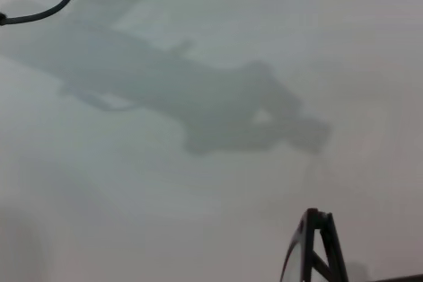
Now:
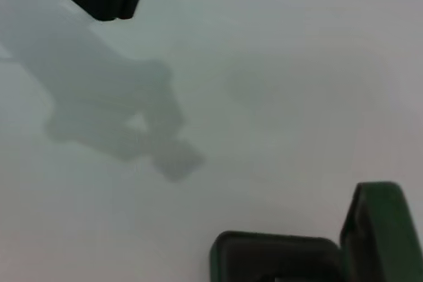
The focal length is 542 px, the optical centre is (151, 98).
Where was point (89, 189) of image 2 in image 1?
[208, 265]
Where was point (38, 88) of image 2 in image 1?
[138, 176]
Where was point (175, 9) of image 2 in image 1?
[244, 64]
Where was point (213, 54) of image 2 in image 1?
[292, 100]
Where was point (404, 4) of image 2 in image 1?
out of view
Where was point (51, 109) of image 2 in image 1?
[155, 193]
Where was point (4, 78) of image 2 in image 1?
[107, 174]
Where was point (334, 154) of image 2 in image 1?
out of view
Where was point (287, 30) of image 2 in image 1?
[360, 56]
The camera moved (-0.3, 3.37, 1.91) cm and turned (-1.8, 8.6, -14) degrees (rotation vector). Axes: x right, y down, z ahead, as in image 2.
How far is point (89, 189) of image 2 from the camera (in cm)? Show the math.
Same point in image 1: (208, 265)
Lens distortion: small
With the camera's turn undone = (208, 265) rotated by (1.8, -8.6, 14) degrees = (87, 246)
Disparity in y = 246 - 189 = 57 px
Pixels from centre = 246 - 98 = 148 px
Depth = (focal length * move down - pixels from centre * move ahead) / disparity = (542 * 3.37 - 148 * 1.91) / 57 = (1826.54 - 282.68) / 57 = 1543.86 / 57 = 27.1 cm
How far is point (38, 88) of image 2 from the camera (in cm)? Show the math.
Same point in image 1: (138, 176)
Lens distortion: small
With the camera's turn undone = (138, 176) rotated by (1.8, -8.6, 14) degrees = (40, 145)
Disparity in y = 145 - 88 = 57 px
Pixels from centre = 145 - 98 = 47 px
Depth = (focal length * move down - pixels from centre * move ahead) / disparity = (542 * 3.37 - 47 * 1.91) / 57 = (1826.54 - 89.77) / 57 = 1736.77 / 57 = 30.5 cm
